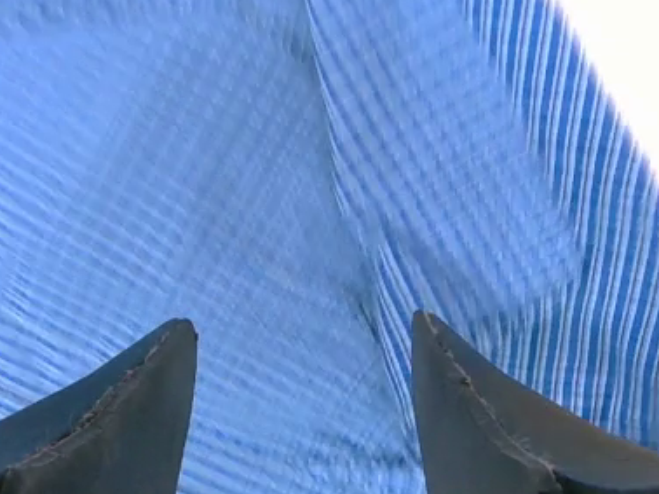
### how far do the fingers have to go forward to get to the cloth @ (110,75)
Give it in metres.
Roughly 0.151m.

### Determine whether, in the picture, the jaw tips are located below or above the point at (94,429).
Above.

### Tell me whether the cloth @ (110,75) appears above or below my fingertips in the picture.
Above.

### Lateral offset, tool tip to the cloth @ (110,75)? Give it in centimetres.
Left by 8.2cm.

